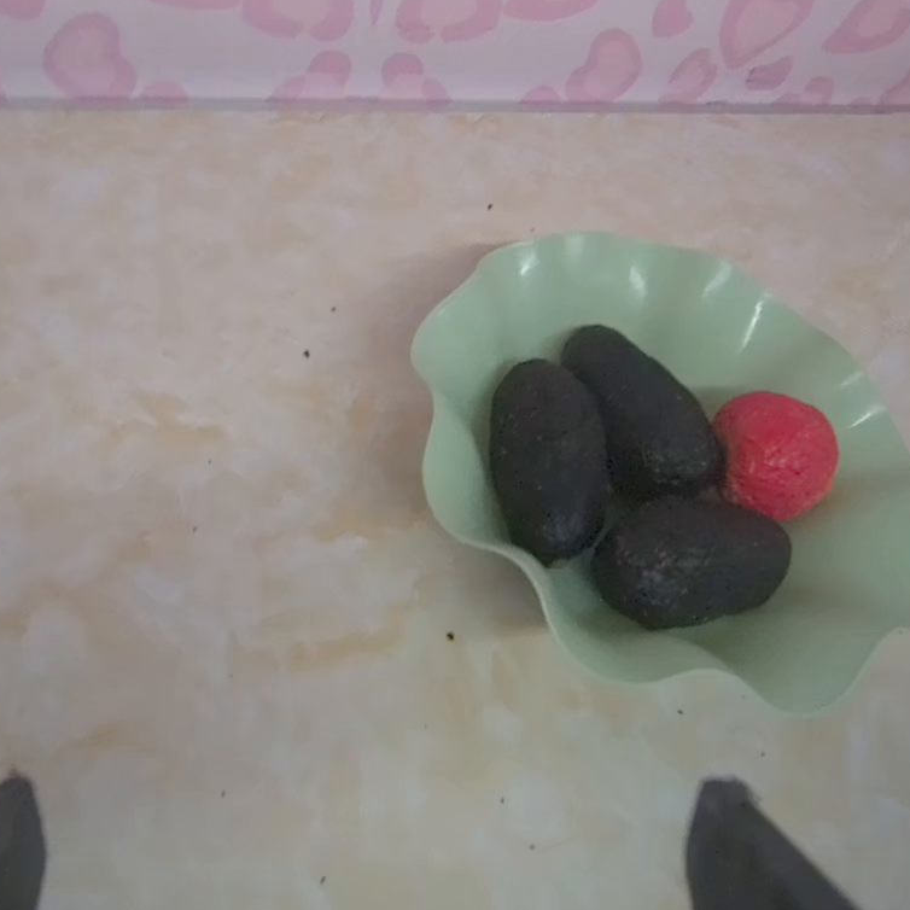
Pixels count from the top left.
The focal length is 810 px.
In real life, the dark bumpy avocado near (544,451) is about 0.086 m long.
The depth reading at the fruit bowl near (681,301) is 0.424 m.
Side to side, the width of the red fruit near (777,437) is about 0.048 m.
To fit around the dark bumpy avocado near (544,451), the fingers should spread 0.050 m.
